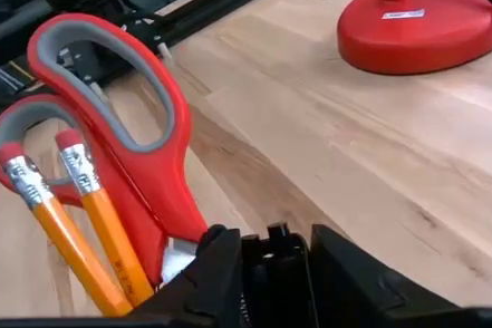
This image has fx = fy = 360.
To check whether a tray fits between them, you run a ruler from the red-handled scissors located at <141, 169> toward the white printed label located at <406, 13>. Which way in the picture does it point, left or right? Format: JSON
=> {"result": "right"}
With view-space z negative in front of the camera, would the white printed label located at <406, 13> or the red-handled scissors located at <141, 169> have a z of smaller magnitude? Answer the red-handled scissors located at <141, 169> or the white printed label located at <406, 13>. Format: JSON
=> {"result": "the red-handled scissors"}
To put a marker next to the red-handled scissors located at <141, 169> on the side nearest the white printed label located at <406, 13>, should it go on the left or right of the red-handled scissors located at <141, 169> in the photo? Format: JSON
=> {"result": "right"}
